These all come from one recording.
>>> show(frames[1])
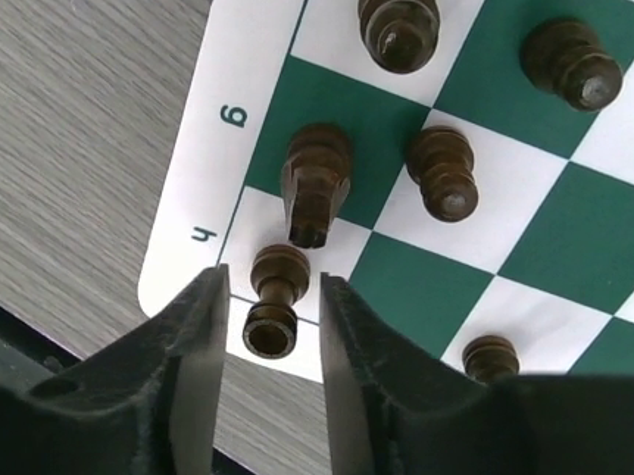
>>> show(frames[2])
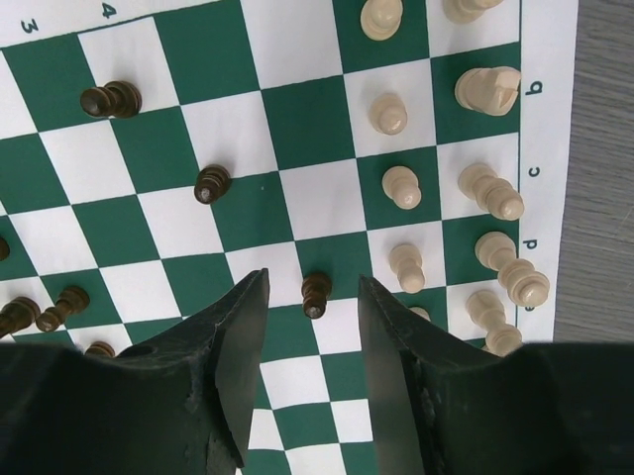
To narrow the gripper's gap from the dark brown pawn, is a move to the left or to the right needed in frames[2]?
left
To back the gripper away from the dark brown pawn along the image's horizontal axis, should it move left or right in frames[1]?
left
